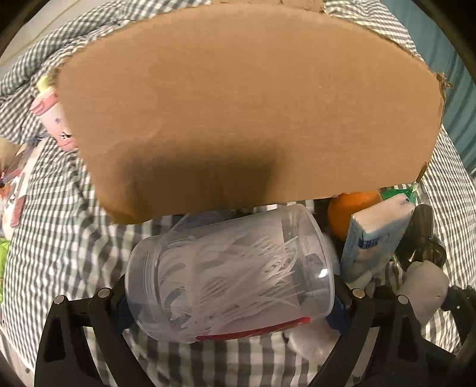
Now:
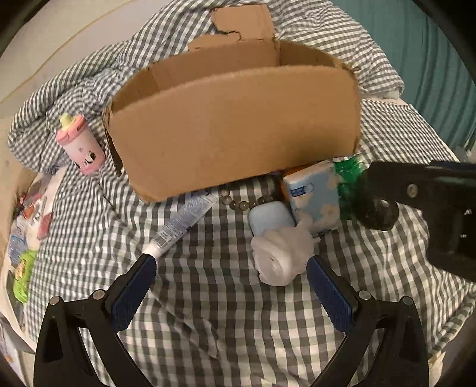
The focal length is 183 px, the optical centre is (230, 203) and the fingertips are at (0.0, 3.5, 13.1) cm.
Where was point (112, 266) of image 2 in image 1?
[83, 292]
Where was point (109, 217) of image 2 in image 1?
[78, 219]
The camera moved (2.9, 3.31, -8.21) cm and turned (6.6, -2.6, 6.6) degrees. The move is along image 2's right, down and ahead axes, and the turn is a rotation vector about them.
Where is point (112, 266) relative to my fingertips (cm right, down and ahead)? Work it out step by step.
Match in image 1: (83, 292)
Lens distortion: too large to triangulate
Depth by eye ~ 20.0 cm
Right of the camera ~ -15.8 cm
Down from the camera ~ 8.4 cm
From the fingertips = (right, down, depth) - fingertips = (-15.8, 8.4, 20.0) - (0.0, 3.5, 13.1) = (-15.8, 4.9, 6.9) cm
Between the fingers? no
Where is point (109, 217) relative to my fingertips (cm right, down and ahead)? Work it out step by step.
Match in image 1: (78, 219)
Lens distortion: too large to triangulate
Depth by eye ~ 22.9 cm
Right of the camera ~ -18.0 cm
Down from the camera ~ 2.0 cm
From the fingertips = (right, down, depth) - fingertips = (-18.0, 2.0, 22.9) - (0.0, 3.5, 13.1) = (-18.0, -1.5, 9.8) cm
Between the fingers? no
